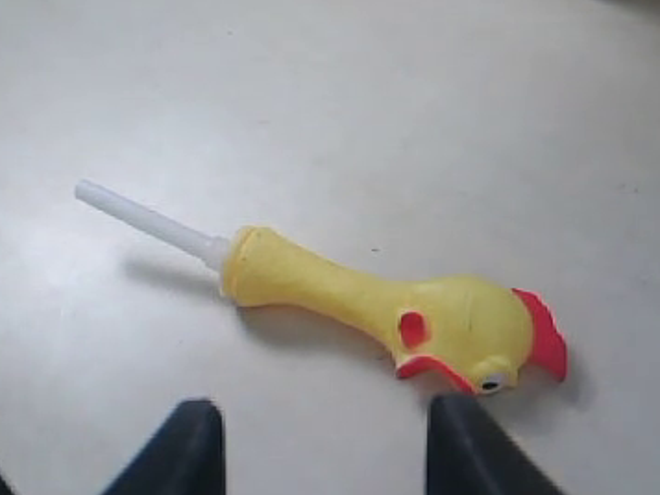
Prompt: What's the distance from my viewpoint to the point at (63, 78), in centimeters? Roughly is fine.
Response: 59 centimeters.

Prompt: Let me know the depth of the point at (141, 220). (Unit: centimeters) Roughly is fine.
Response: 49 centimeters.

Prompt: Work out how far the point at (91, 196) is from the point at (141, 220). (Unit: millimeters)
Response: 37 millimeters.

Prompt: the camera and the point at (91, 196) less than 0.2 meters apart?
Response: No.

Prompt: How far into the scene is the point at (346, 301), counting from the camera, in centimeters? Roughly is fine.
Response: 42 centimeters.

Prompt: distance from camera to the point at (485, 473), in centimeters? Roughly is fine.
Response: 9 centimeters.

